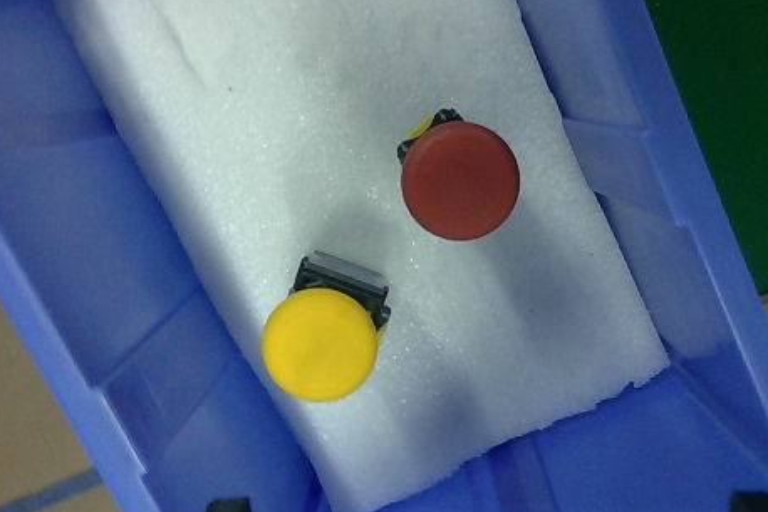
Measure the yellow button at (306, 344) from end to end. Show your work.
Physical span ≈ 3.8 cm
Opposite edges: (262, 344), (376, 344)
Span in the image = 376 - 262 = 114 px
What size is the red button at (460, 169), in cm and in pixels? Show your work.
Physical span ≈ 3.8 cm
Opposite edges: (460, 121), (460, 239)
Span in the image = 239 - 121 = 118 px
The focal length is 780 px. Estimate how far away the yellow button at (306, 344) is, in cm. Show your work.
Distance = focal length × physical span / span in the image = 780 × 3.8 / 114 = 26.0 cm
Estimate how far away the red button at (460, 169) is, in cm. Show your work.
Distance = focal length × physical span / span in the image = 780 × 3.8 / 118 = 25.1 cm
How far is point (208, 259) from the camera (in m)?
0.33
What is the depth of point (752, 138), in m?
0.29
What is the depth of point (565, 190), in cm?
32.7
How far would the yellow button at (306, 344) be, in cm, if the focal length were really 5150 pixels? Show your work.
Distance = focal length × physical span / span in the image = 5150 × 3.8 / 114 = 171.7 cm
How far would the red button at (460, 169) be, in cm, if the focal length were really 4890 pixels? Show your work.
Distance = focal length × physical span / span in the image = 4890 × 3.8 / 118 = 157.5 cm
